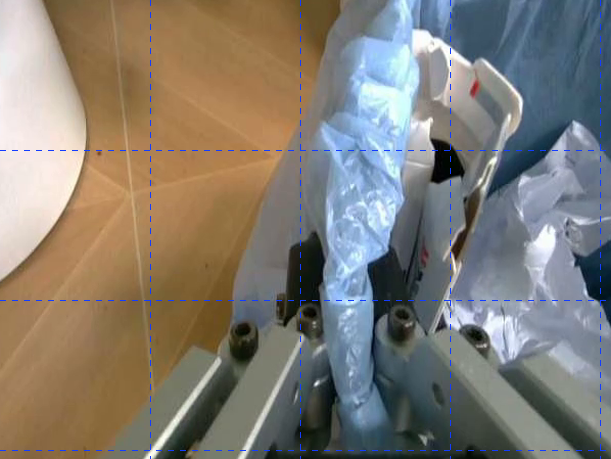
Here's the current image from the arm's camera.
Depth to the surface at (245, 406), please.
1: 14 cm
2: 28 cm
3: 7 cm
3: 7 cm
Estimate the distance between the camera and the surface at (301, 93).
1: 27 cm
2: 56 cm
2: 56 cm
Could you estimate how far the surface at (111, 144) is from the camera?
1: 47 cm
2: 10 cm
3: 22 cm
1: 47 cm
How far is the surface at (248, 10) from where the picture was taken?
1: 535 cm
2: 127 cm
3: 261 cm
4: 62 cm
4: 62 cm
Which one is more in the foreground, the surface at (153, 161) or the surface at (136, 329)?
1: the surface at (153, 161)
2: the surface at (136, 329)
2: the surface at (136, 329)
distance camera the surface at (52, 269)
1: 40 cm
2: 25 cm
1: 40 cm
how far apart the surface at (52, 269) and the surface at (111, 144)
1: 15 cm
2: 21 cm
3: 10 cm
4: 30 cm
1: 15 cm
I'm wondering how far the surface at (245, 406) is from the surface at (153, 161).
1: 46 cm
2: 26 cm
1: 46 cm
